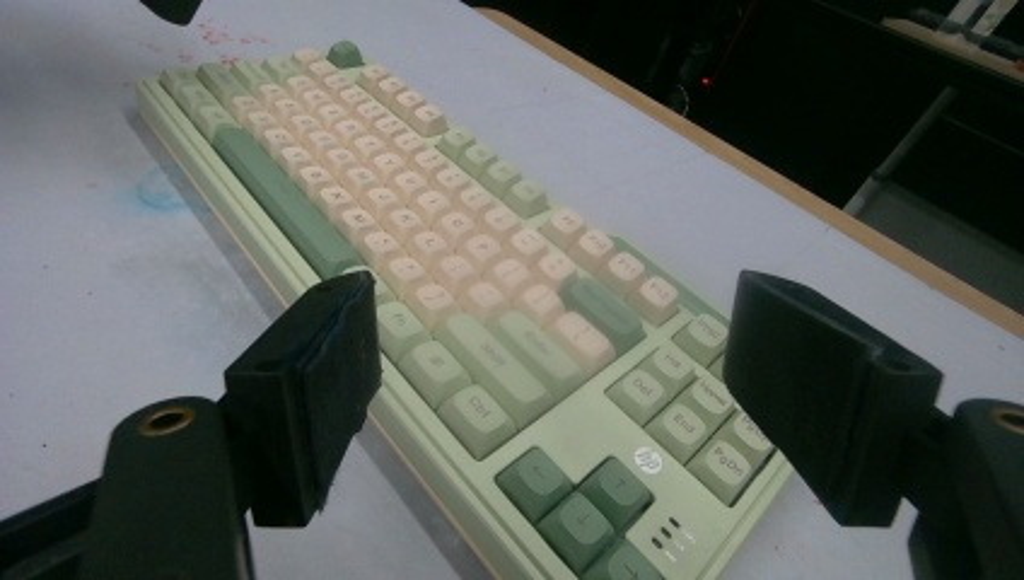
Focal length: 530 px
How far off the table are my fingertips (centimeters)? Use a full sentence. The tool tip's height over the table is 9.9 cm.
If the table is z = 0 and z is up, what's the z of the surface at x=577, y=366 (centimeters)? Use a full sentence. Relative to the table, the height of the surface at x=577, y=366 is 3.0 cm.
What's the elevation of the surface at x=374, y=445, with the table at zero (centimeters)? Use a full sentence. The surface at x=374, y=445 is 0.0 cm above the table.
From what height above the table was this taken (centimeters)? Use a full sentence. The lens's height over the table is 17.5 cm.
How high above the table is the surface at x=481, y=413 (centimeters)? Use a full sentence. Relative to the table, the height of the surface at x=481, y=413 is 2.8 cm.
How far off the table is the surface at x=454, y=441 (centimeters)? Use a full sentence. Measured up from the table, the surface at x=454, y=441 is at 2.1 cm.
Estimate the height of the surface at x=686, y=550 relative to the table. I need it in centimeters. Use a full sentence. The surface at x=686, y=550 is 2.4 cm above the table.
